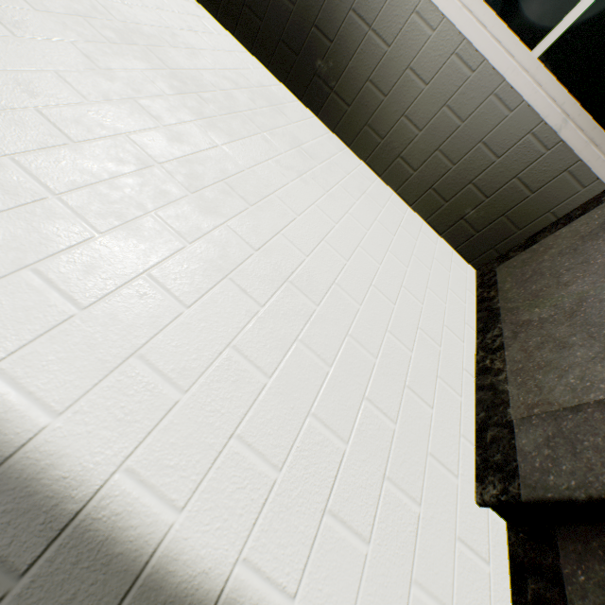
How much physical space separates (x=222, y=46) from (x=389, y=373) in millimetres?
2369

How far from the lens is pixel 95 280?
822 millimetres

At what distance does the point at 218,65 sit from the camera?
188 cm

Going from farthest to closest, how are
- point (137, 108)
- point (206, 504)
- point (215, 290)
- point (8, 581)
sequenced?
point (137, 108) → point (215, 290) → point (206, 504) → point (8, 581)

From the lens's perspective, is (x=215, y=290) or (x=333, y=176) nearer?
(x=215, y=290)

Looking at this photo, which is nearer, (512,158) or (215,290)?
(215,290)

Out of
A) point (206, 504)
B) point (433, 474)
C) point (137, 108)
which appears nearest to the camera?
point (206, 504)

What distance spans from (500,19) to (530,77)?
15.0 inches

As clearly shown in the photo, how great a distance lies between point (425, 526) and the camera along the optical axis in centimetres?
98

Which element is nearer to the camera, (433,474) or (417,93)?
(433,474)

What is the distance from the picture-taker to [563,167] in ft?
6.20

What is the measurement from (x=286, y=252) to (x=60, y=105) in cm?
95

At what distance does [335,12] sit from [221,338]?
2.25 m

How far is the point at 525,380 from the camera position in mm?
1354

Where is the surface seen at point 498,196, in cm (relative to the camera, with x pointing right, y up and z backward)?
(137, 74, -212)

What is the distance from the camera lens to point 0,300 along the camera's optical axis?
688 millimetres

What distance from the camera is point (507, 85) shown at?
1.79 m

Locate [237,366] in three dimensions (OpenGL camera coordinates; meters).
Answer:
(-0.20, -0.19, -0.92)

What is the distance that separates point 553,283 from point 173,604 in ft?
6.74

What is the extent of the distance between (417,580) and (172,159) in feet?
5.48

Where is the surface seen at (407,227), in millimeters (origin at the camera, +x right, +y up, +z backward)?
(759, 542, -2180)

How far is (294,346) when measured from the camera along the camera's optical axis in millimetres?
1072

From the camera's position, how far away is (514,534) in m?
1.13
